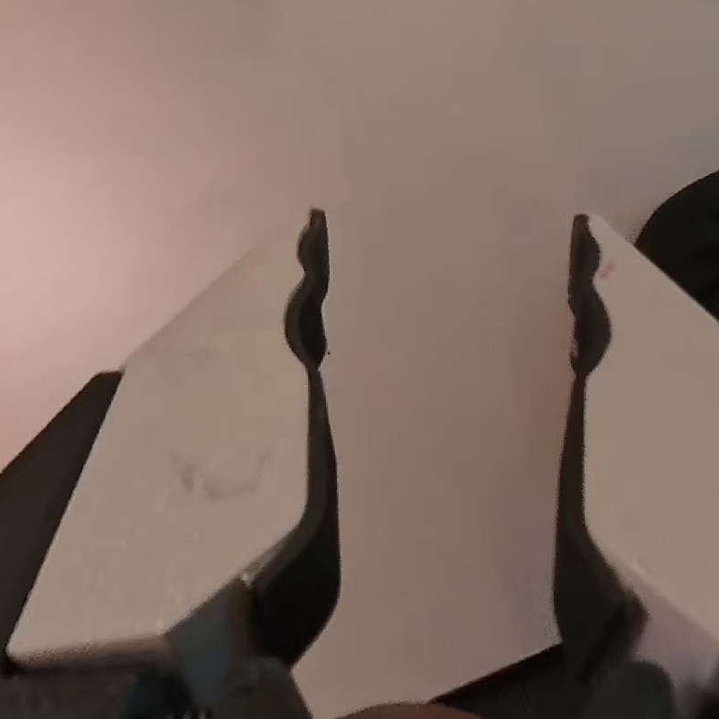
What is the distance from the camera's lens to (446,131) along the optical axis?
29.6cm

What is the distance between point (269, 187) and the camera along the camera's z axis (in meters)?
0.30

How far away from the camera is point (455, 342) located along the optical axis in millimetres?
279

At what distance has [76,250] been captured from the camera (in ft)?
1.01

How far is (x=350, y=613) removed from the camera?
0.27m

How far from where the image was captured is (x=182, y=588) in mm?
72
